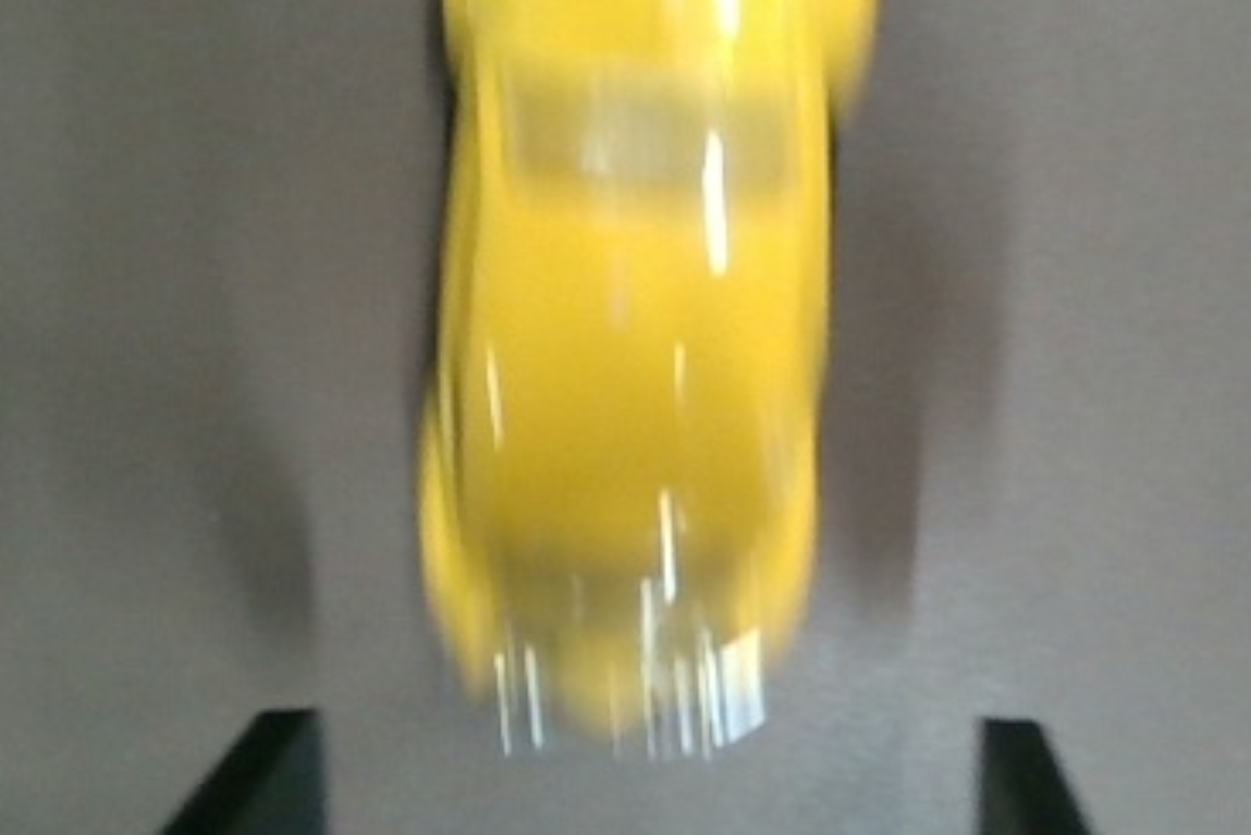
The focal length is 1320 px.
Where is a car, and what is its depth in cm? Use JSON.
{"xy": [639, 250], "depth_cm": 12.5}
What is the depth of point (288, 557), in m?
0.160
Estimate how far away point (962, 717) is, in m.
0.171
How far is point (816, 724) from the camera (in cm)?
17.0
